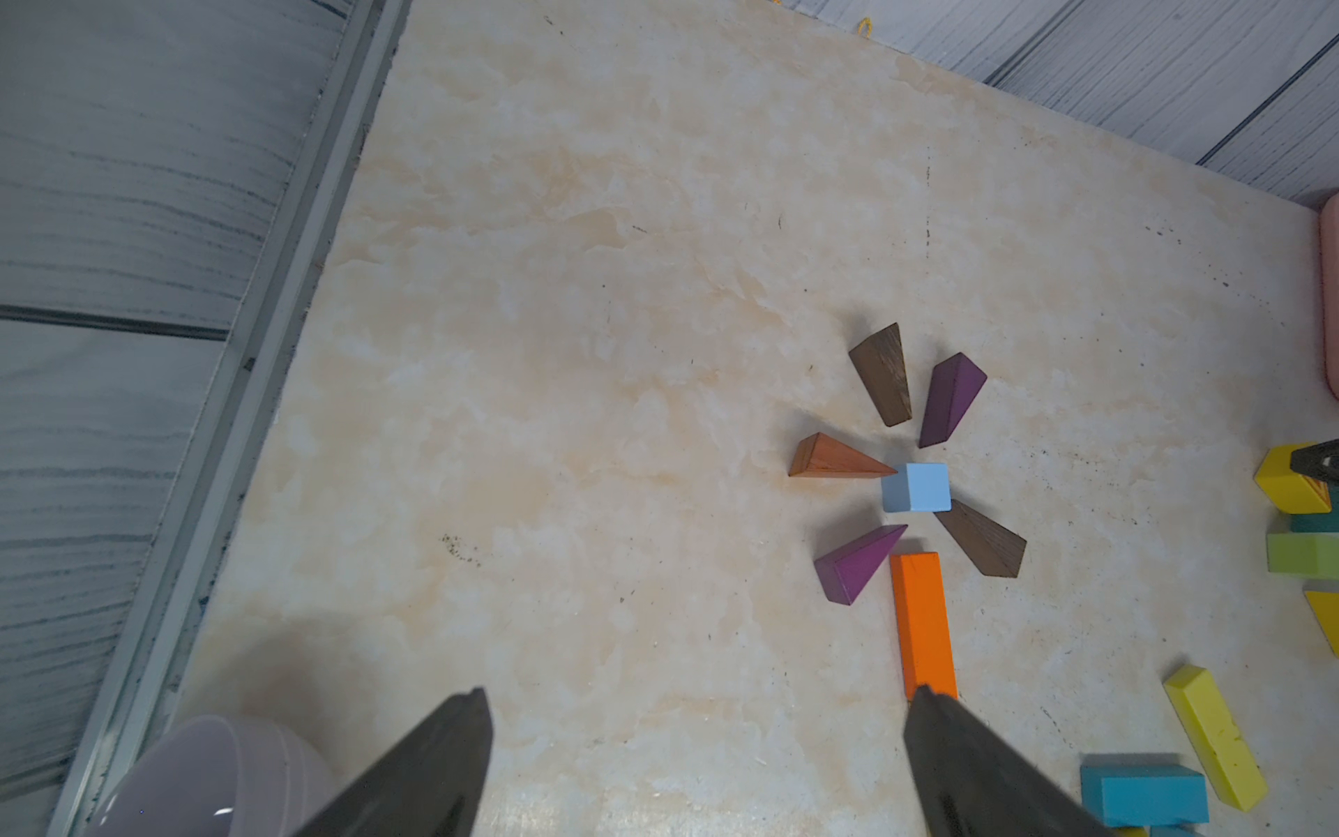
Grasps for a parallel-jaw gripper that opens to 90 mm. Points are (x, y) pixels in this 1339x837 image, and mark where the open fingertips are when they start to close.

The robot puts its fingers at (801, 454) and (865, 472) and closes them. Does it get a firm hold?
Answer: No

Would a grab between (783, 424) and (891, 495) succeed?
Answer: No

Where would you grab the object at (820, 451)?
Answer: [[832, 429], [836, 493]]

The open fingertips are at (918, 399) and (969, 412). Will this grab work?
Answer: Yes

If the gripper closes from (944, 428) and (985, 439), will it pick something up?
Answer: No

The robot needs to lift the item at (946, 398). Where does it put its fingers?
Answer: [[918, 398], [967, 419]]

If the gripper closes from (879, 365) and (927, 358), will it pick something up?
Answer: No

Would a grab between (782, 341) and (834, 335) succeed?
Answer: No

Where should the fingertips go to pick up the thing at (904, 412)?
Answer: [[831, 375], [912, 382]]

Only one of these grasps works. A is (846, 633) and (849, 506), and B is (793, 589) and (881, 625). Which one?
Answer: A

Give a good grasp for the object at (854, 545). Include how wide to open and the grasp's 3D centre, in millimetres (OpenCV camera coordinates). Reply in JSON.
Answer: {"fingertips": [[799, 546], [888, 571]], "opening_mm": 64, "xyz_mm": [104, 70, 307]}

